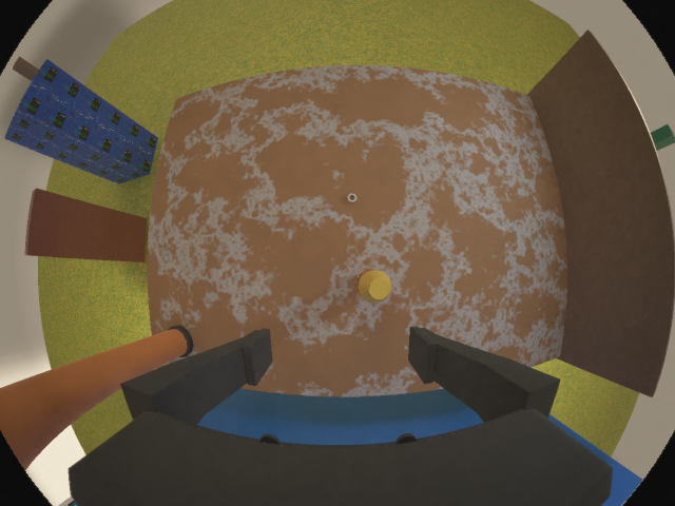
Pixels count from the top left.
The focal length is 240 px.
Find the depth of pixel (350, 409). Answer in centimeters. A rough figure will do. Pixel (350, 409) sits about 76 cm away.
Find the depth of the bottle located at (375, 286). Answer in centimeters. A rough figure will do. The bottle located at (375, 286) sits about 35 cm away.
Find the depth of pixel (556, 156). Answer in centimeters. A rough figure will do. Pixel (556, 156) sits about 48 cm away.
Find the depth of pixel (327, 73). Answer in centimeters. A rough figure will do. Pixel (327, 73) sits about 55 cm away.
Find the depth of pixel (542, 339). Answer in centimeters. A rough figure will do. Pixel (542, 339) sits about 48 cm away.
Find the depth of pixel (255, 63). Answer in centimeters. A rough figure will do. Pixel (255, 63) sits about 132 cm away.
